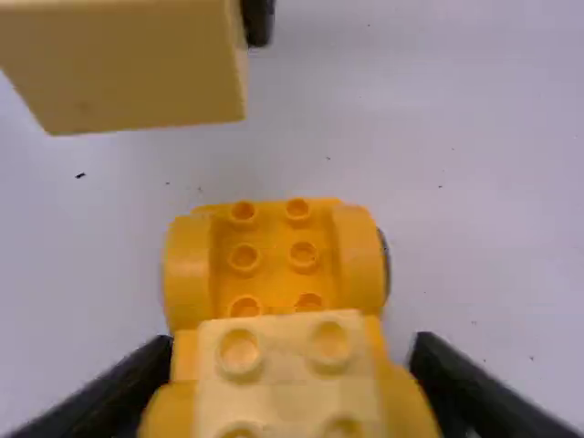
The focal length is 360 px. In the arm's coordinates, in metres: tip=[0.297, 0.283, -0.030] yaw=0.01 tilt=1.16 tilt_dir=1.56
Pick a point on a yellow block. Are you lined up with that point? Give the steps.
Yellow block: at (96, 66)
Where the gripper would land, going straight down: (295, 354)
Offset right in the picture: about -0.030 m
Offset up in the picture: about 0.013 m
Picture right, in the arm's axes = (cos(yaw), sin(yaw)) = (cos(0.01), sin(0.01)) = (1.000, 0.010)
Picture up, in the arm's axes = (-sin(yaw), cos(yaw)) = (-0.010, 1.000)
Move = offset right * picture right + offset up * picture up = -0.030 * (1.000, 0.010) + 0.013 * (-0.010, 1.000) = (-0.030, 0.013) m
New position = tip + move = (0.297, 0.283) + (-0.030, 0.013) = (0.267, 0.296) m
Length of the move = sqrt((-0.030)^2 + 0.013^2) = 0.033 m
Lined up (within 0.02 m)? 0.033 >= 0.02, so no
